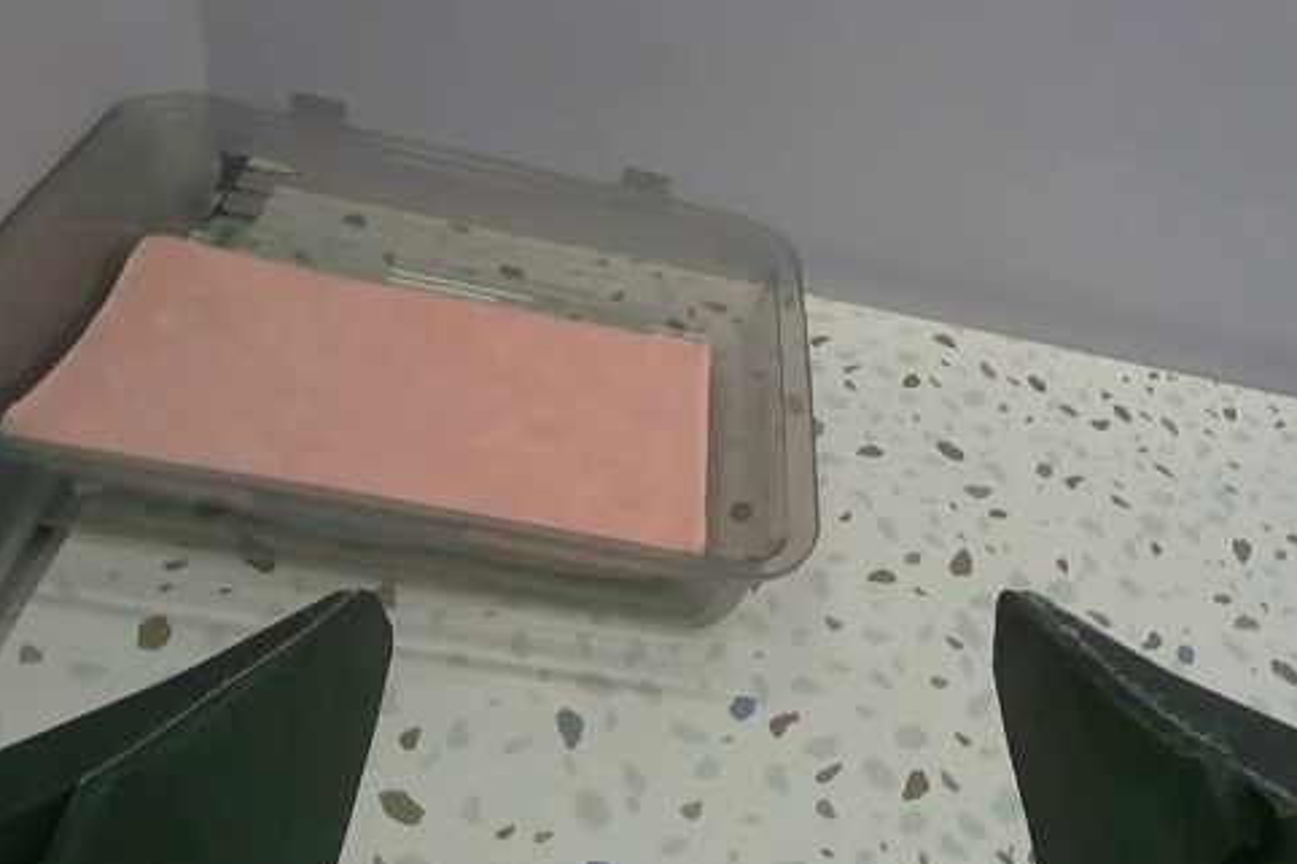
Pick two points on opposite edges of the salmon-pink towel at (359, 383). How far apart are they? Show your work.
Real size: about 34.4 cm
Endpoints: (83, 336), (706, 442)
Size in the image = sqrt((706 - 83)^2 + (442 - 336)^2) = 632 px
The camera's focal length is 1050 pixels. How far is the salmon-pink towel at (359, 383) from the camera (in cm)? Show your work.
Depth = focal length * real size / size in the image = 1050 * 34.4 / 632 = 57.2 cm
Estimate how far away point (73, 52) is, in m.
0.56
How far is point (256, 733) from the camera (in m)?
0.11
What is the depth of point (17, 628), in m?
0.47
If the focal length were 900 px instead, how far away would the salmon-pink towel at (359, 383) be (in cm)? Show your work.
Depth = focal length * real size / size in the image = 900 * 34.4 / 632 = 49.0 cm
